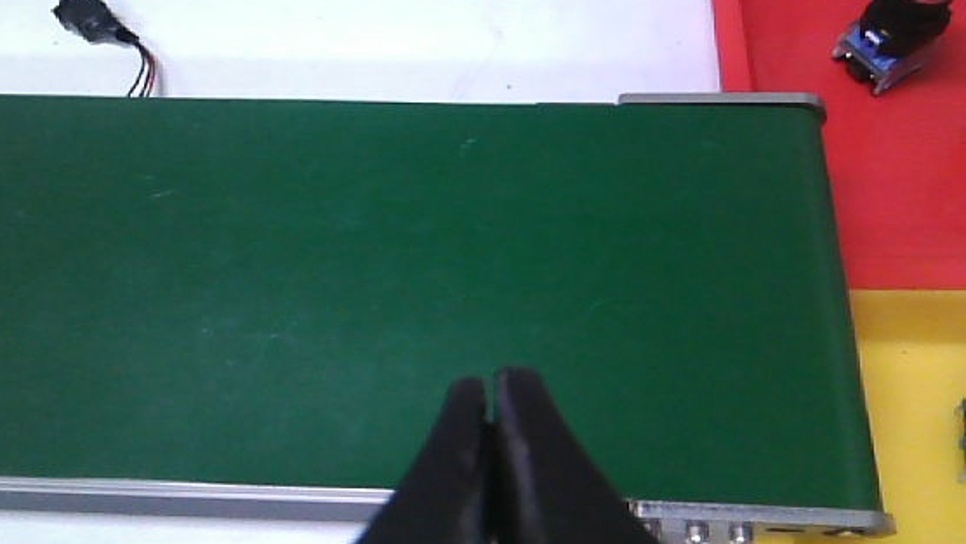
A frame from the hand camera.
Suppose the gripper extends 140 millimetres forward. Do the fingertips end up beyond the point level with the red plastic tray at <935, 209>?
No.

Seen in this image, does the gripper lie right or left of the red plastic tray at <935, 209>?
Left.

